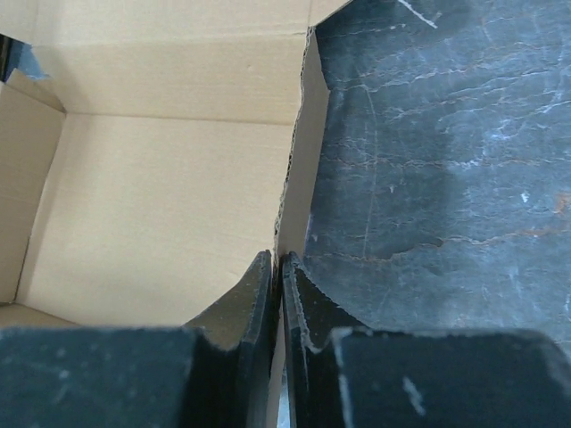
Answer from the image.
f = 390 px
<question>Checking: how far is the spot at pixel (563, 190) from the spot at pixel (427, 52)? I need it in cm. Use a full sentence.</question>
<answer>In the real scene, the spot at pixel (563, 190) and the spot at pixel (427, 52) are separated by 11.6 centimeters, point to point.</answer>
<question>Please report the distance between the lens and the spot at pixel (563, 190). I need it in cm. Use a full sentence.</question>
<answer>From the viewpoint of this photo, the spot at pixel (563, 190) is 21.1 centimeters away.</answer>
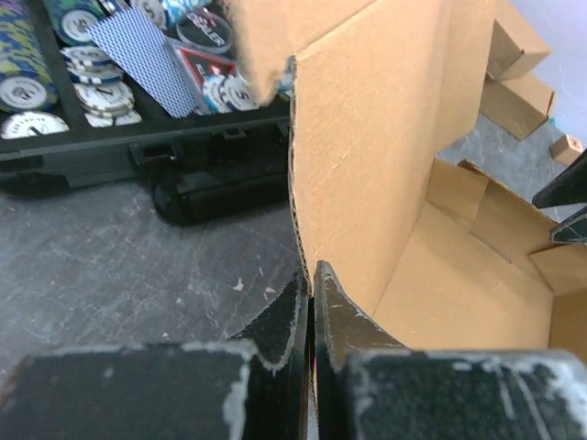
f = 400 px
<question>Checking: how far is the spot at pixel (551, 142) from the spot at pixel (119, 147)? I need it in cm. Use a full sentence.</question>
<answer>In the real scene, the spot at pixel (551, 142) and the spot at pixel (119, 147) are separated by 62.7 centimeters, point to point.</answer>
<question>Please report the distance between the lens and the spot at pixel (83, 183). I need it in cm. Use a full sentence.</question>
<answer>From the viewpoint of this photo, the spot at pixel (83, 183) is 29.6 centimeters away.</answer>
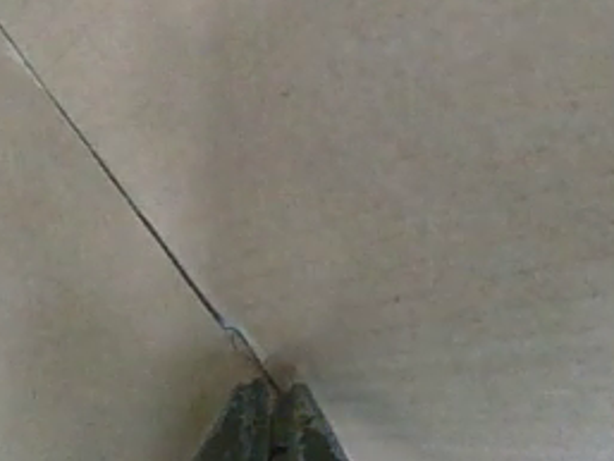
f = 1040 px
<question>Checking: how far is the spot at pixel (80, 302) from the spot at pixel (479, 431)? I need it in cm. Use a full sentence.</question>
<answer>In the real scene, the spot at pixel (80, 302) and the spot at pixel (479, 431) are separated by 5.6 centimeters, point to point.</answer>
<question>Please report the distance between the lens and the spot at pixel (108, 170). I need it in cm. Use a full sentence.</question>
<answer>From the viewpoint of this photo, the spot at pixel (108, 170) is 14.7 centimeters away.</answer>
